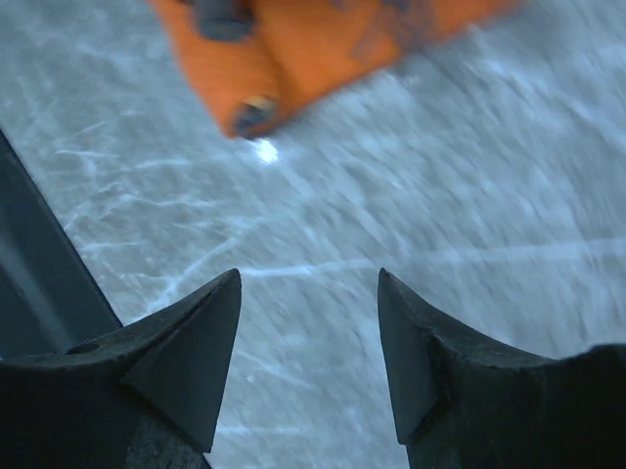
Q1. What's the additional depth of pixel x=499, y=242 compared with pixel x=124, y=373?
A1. 0.17 metres

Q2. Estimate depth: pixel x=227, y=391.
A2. 0.29 metres

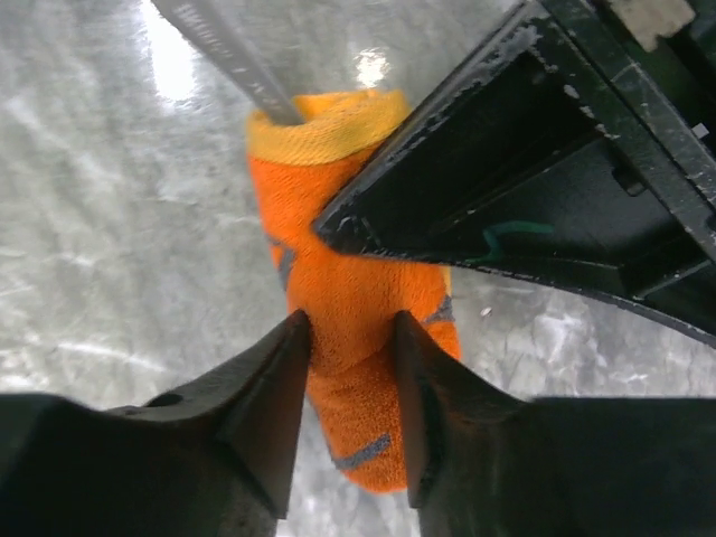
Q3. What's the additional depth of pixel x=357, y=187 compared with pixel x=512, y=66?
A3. 0.03 metres

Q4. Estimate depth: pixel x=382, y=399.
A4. 0.14 metres

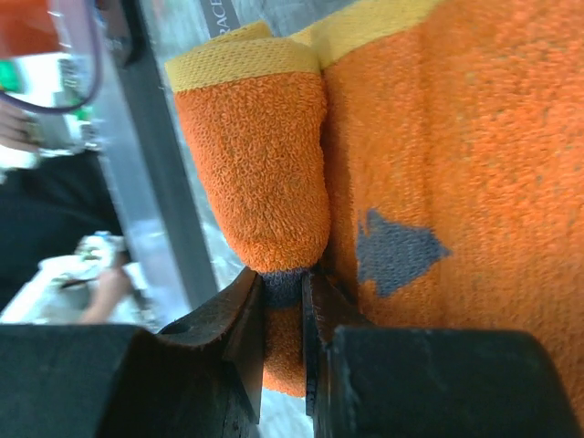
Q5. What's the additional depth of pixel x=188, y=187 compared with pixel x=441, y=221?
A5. 0.20 metres

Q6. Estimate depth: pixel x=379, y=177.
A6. 0.09 metres

